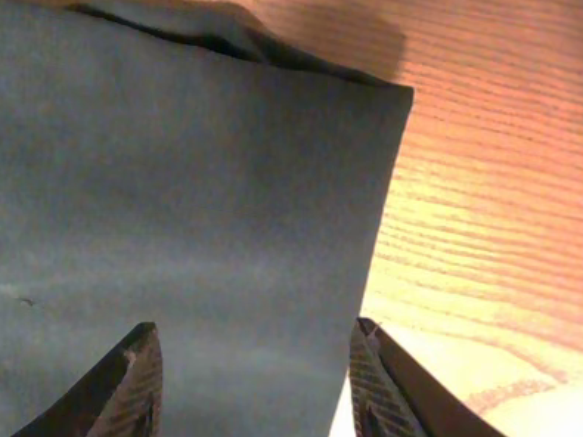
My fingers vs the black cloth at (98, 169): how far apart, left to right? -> About 2.4 inches left.
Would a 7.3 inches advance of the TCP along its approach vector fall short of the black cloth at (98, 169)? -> No
